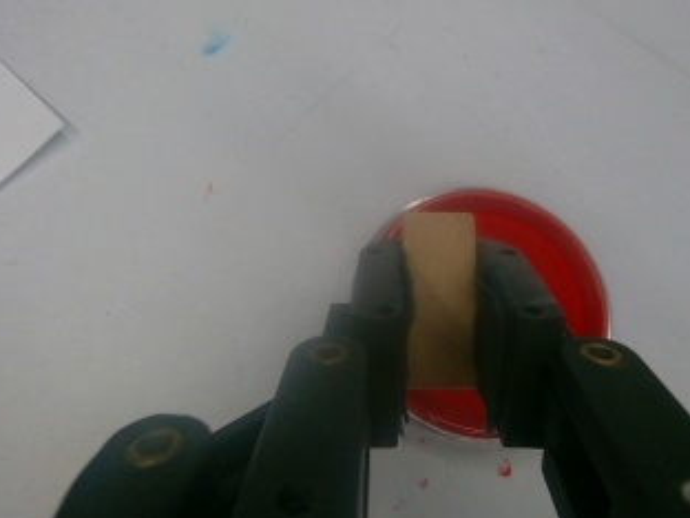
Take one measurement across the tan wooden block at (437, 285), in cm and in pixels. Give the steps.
Actual size ≈ 3.5 cm
Edges: (437, 213), (437, 388)
Size in pixels = 388 − 213 = 175 px
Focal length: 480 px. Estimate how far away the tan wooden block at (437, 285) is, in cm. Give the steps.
Distance = focal length × actual size ÷ size in pixels = 480 × 3.5 ÷ 175 = 9.6 cm
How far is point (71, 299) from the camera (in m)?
0.148
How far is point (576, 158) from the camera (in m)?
0.178
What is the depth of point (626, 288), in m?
0.165
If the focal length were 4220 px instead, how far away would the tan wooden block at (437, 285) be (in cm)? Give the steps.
Distance = focal length × actual size ÷ size in pixels = 4220 × 3.5 ÷ 175 = 84.4 cm
